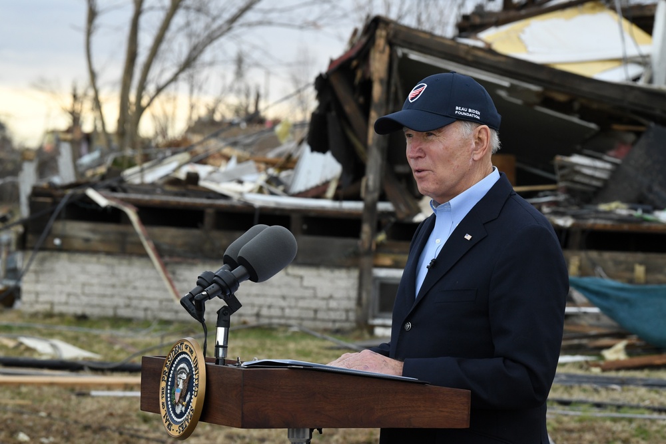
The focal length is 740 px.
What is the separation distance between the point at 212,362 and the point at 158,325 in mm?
9834

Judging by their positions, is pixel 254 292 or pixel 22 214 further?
pixel 22 214

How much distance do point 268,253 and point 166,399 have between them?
0.53m

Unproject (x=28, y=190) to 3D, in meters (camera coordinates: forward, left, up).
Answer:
(14.46, 5.96, 0.63)

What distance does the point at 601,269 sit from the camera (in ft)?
36.1

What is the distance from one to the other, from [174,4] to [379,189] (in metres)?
13.8

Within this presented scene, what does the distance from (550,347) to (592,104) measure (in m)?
9.73

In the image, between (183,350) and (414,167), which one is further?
(414,167)

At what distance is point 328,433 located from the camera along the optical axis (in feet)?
19.2

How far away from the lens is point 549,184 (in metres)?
13.1

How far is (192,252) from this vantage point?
39.0 ft

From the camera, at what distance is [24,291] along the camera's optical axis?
474 inches

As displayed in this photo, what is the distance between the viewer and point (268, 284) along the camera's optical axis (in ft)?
38.2

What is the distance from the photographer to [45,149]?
31.3 meters

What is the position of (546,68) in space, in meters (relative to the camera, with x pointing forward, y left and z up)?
(10.53, -3.04, 2.19)

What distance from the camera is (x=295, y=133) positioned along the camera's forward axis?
1962 centimetres

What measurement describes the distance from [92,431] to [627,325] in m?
6.81

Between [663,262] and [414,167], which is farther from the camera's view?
[663,262]

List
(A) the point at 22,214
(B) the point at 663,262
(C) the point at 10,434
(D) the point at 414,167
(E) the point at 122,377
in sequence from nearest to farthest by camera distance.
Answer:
(D) the point at 414,167 → (C) the point at 10,434 → (E) the point at 122,377 → (B) the point at 663,262 → (A) the point at 22,214

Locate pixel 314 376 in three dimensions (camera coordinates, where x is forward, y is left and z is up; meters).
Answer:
(1.91, 0.05, -0.40)

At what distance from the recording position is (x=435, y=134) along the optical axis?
7.86ft

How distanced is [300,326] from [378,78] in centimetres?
397

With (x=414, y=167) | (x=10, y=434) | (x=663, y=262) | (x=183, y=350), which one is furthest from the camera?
(x=663, y=262)
